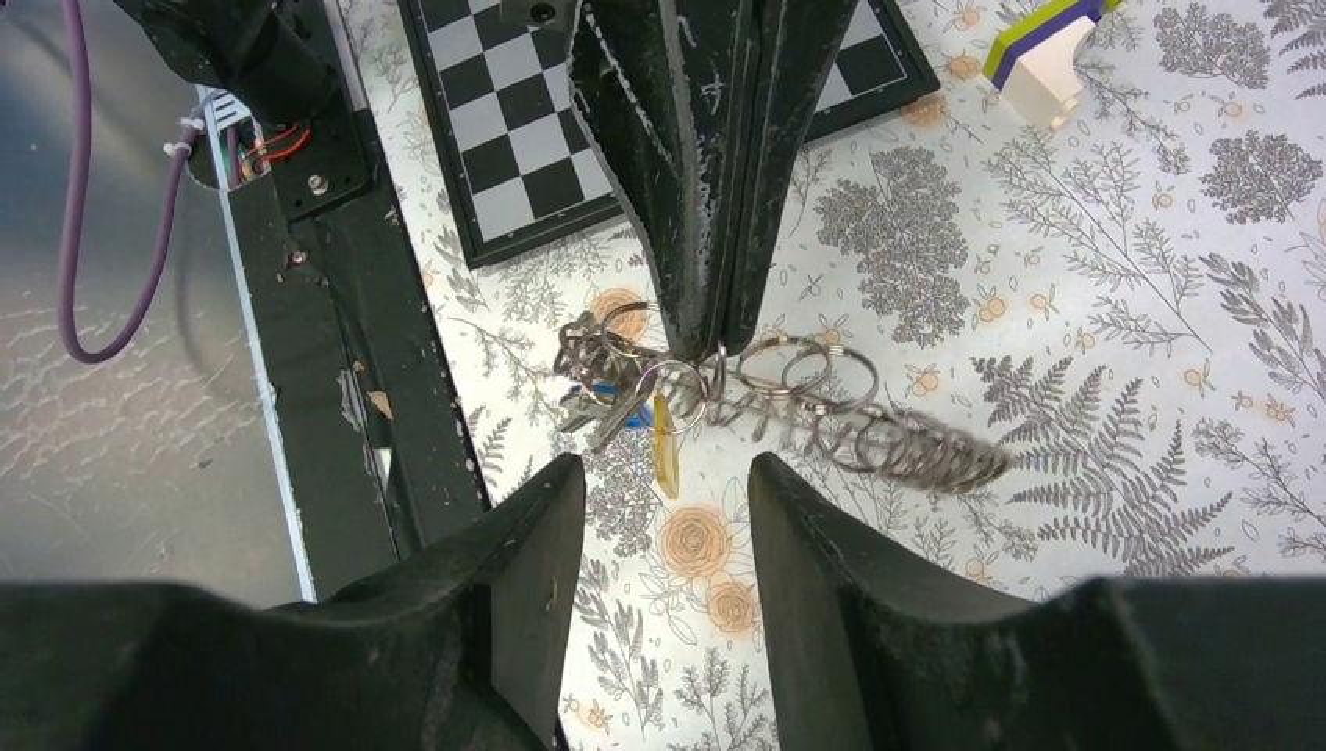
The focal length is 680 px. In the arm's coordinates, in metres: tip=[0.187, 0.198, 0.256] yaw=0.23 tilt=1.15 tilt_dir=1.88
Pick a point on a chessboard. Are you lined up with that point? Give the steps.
Chessboard: pixel (527, 180)
Spot straight below the gripper: (742, 529)
Gap right in the image: about -0.132 m
Gap up in the image: about 0.223 m
Image right, in the arm's axes = (cos(yaw), sin(yaw)) = (cos(0.23), sin(0.23)) = (0.974, 0.228)
Image up, in the arm's axes = (-sin(yaw), cos(yaw)) = (-0.228, 0.974)
Move = gap right * image right + gap up * image up = -0.132 * (0.974, 0.228) + 0.223 * (-0.228, 0.974) = (-0.179, 0.187) m
Goal = tip + move = (0.187, 0.198) + (-0.179, 0.187) = (0.008, 0.385) m
Distance to move = sqrt((-0.179)^2 + 0.187^2) = 0.259 m
Lined up (within 0.02 m)? 0.259 >= 0.02, so no
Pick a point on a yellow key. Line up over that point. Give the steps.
Yellow key: pixel (670, 473)
Spot straight below the gripper: (742, 529)
Gap right in the image: about -0.041 m
Gap up in the image: about 0.033 m
Image right, in the arm's axes = (cos(yaw), sin(yaw)) = (cos(0.23), sin(0.23)) = (0.974, 0.228)
Image up, in the arm's axes = (-sin(yaw), cos(yaw)) = (-0.228, 0.974)
Move = gap right * image right + gap up * image up = -0.041 * (0.974, 0.228) + 0.033 * (-0.228, 0.974) = (-0.047, 0.023) m
Goal = tip + move = (0.187, 0.198) + (-0.047, 0.023) = (0.140, 0.221) m
Distance to move = sqrt((-0.047)^2 + 0.023^2) = 0.052 m
Lined up already (within 0.02 m)? 0.052 >= 0.02, so no
